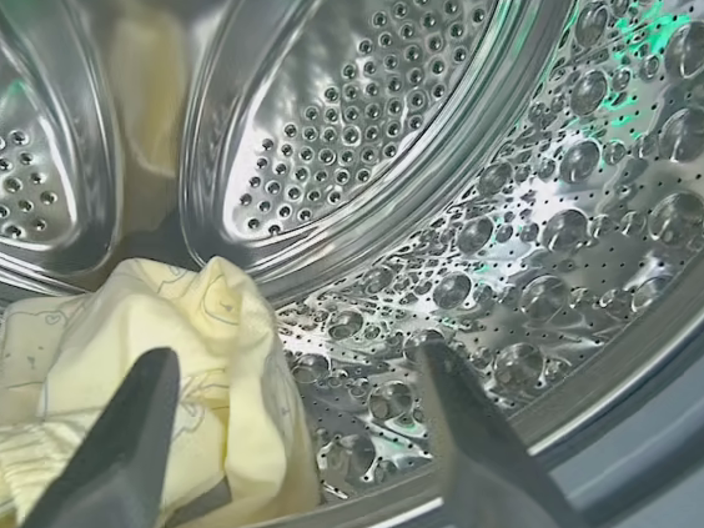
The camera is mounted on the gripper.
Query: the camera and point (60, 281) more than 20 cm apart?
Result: Yes
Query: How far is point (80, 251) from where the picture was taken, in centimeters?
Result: About 32.1 cm
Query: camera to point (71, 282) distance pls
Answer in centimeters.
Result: About 32.5 cm
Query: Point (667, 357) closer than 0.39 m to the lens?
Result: Yes
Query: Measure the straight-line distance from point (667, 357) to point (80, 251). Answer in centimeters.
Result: About 27.8 cm
